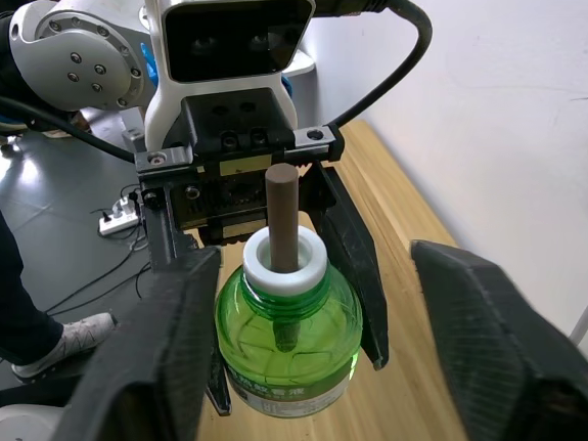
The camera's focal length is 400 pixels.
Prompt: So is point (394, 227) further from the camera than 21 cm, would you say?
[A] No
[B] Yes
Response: [B] Yes

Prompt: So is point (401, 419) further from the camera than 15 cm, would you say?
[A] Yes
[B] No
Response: [A] Yes

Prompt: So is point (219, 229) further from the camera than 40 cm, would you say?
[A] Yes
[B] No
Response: [B] No

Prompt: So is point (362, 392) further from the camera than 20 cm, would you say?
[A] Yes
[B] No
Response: [A] Yes

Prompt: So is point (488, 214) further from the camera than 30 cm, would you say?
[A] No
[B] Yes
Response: [B] Yes

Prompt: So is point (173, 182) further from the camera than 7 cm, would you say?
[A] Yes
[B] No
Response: [A] Yes

